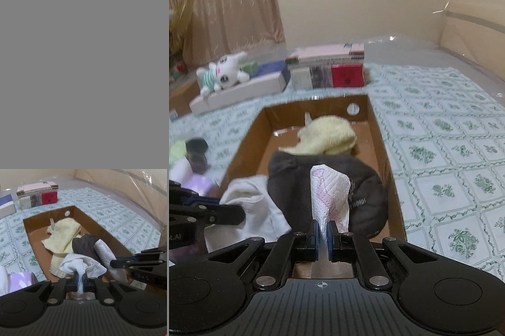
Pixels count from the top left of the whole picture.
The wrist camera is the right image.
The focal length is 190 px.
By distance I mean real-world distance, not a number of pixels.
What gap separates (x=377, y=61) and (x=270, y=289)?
882 millimetres

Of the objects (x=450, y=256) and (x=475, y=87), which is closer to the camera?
(x=450, y=256)

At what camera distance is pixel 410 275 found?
0.056 metres

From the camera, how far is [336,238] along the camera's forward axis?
0.321 ft

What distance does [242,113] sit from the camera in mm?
499

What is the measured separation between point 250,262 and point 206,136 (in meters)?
0.517

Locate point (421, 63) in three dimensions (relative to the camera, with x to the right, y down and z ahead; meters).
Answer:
(0.402, -0.491, 0.752)

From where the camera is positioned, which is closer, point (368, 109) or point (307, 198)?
point (307, 198)

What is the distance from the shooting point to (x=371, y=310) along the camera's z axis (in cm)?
4.2

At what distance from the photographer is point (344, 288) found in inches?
2.06

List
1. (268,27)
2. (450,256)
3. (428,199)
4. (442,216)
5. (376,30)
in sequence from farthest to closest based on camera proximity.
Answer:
(268,27) > (376,30) > (428,199) > (442,216) > (450,256)

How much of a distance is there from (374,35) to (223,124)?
1.265 meters

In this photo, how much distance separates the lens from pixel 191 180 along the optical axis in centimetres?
22.8

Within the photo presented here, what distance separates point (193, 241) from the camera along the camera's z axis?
0.098 meters

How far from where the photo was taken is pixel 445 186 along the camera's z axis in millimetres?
275

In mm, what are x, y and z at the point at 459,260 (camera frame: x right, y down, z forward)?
(162, 115, 193)

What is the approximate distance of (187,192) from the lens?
0.479ft

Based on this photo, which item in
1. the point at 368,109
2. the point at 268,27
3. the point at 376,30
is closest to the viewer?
the point at 368,109

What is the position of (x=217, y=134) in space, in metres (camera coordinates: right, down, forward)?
(-0.315, -0.094, 0.441)

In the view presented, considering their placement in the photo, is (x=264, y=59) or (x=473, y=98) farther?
(x=264, y=59)

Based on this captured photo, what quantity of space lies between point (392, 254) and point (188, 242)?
12.5 cm

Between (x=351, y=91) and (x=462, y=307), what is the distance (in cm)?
55.3

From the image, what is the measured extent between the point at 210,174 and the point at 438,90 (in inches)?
26.39
